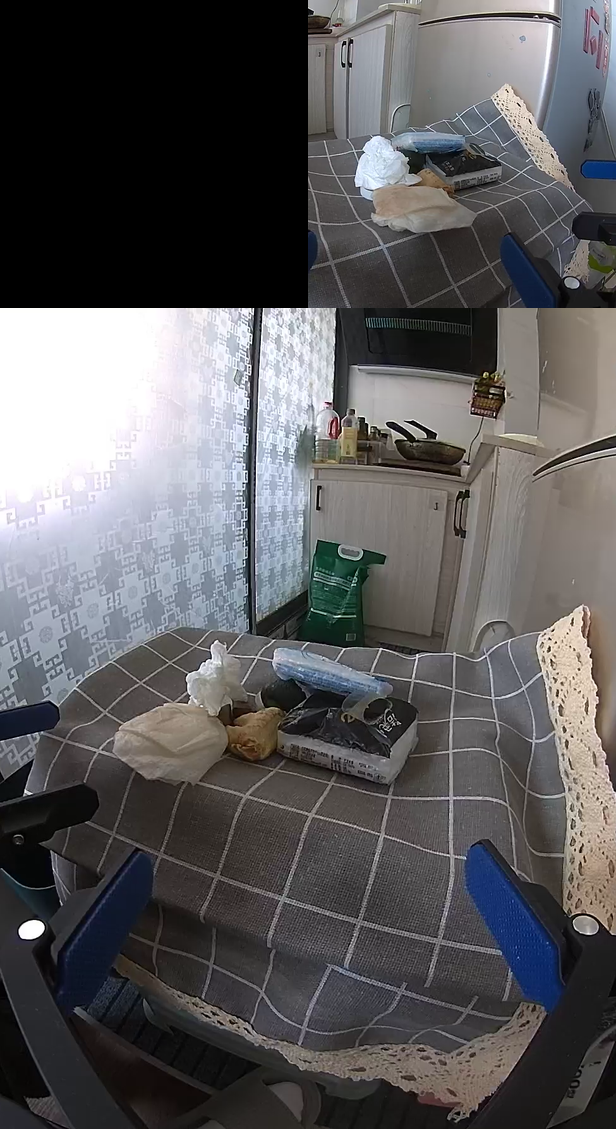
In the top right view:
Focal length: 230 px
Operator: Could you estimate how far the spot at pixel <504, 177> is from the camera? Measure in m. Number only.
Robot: 0.266
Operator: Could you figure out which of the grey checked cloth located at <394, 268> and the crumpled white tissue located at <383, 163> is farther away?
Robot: crumpled white tissue
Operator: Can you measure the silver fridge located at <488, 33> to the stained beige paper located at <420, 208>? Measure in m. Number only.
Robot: 0.352
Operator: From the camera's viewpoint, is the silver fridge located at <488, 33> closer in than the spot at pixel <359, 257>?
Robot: no
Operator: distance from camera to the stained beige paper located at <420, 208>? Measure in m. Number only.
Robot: 0.140
